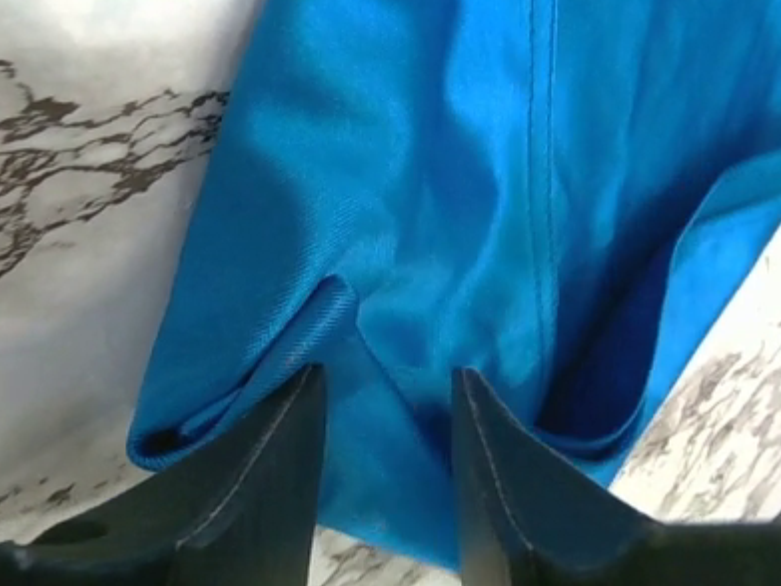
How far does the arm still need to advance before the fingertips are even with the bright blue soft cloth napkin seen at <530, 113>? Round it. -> 7 cm
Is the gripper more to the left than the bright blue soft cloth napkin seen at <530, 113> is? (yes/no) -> Yes
